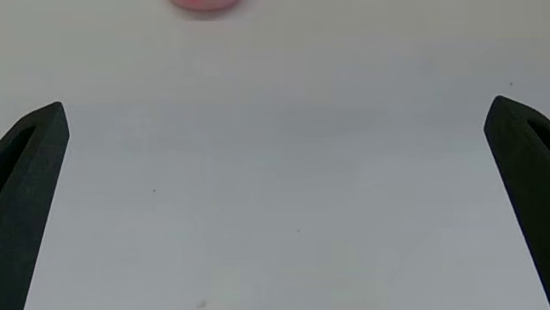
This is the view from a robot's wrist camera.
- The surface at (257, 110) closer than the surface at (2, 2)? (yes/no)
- yes
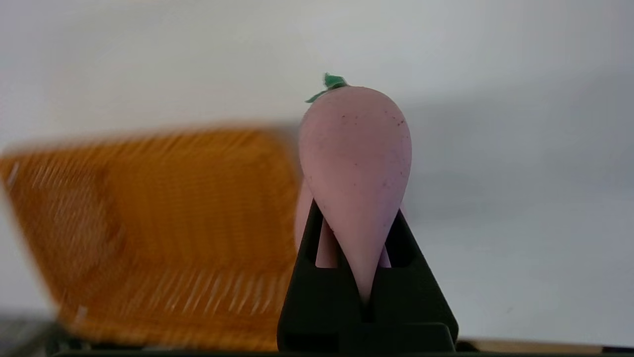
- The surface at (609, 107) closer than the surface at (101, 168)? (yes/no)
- yes
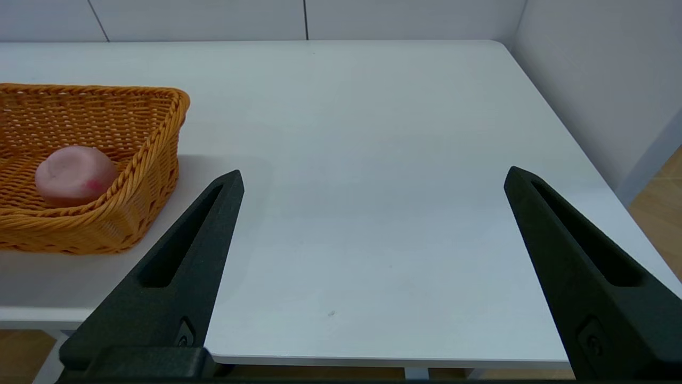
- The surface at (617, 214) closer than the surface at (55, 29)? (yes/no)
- yes
